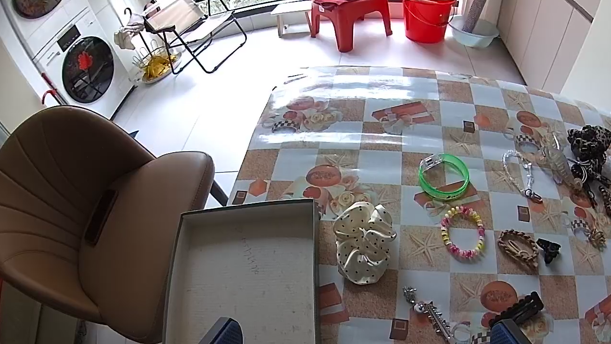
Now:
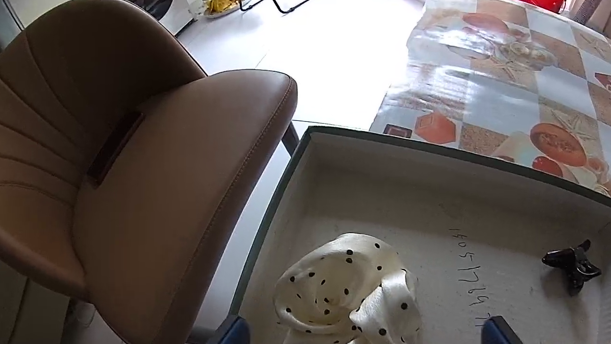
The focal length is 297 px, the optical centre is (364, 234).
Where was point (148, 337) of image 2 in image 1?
[146, 330]
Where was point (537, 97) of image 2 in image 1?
[317, 150]
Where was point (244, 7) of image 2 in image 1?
[175, 70]
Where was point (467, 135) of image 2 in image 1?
[272, 186]
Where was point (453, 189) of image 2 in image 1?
[258, 216]
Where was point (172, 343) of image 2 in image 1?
[160, 332]
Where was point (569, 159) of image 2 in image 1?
[328, 182]
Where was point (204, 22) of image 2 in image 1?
[143, 88]
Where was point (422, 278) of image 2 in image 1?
[246, 254]
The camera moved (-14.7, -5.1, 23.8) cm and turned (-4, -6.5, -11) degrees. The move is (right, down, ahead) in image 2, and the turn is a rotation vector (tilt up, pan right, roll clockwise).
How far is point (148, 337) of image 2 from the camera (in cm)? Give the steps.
Same point in image 1: (146, 330)
Lens distortion: too large to triangulate
Estimated depth ≈ 28.2 cm
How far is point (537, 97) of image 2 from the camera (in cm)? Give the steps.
Same point in image 1: (317, 150)
Lens distortion: too large to triangulate
Estimated depth ≈ 20.9 cm
